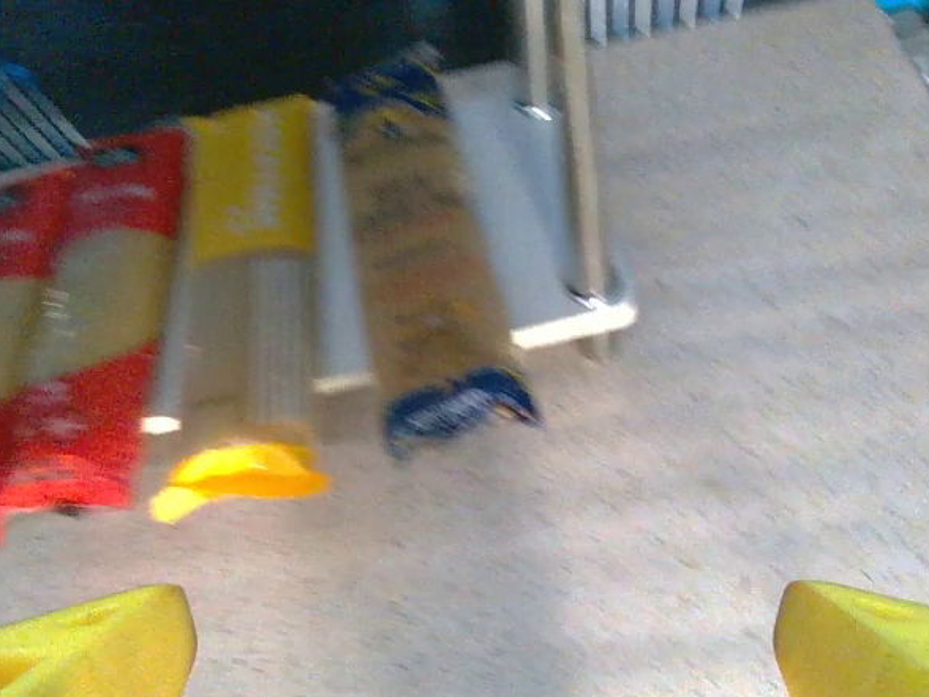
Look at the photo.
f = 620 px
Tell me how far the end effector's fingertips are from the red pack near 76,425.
~0.316 meters

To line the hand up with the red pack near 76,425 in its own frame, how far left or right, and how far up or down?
left 0.214 meters, down 0.091 meters

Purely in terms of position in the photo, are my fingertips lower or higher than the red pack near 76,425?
lower

